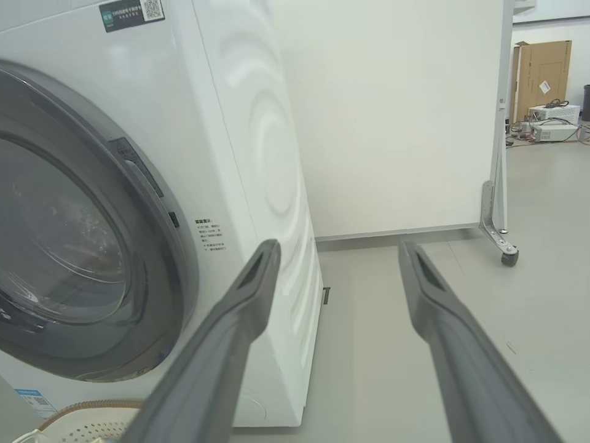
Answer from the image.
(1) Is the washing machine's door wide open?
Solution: No, it's closed.
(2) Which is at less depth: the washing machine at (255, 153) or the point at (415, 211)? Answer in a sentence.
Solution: I'd say the washing machine at (255, 153).
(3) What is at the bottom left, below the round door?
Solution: A pale basket with holes is below the round door.
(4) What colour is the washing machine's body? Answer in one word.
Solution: White
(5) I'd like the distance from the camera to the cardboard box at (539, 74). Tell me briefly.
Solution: About 2236 mm.
